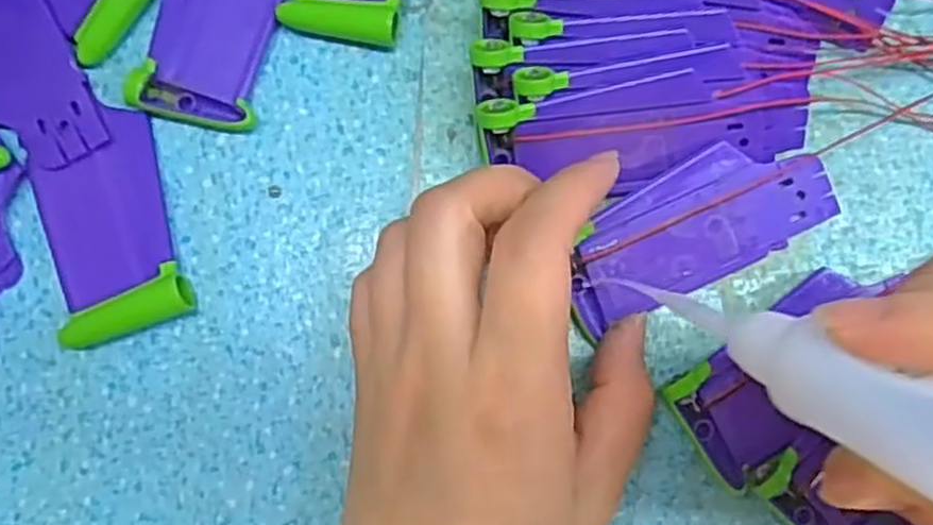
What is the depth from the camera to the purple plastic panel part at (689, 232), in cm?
25.4
